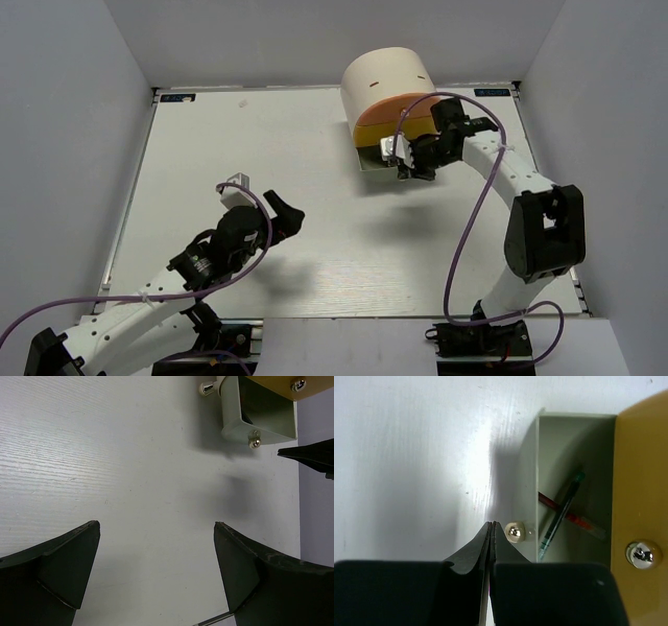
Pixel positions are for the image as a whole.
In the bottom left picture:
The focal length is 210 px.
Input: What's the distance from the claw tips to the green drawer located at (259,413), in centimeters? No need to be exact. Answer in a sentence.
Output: I estimate 42 centimeters.
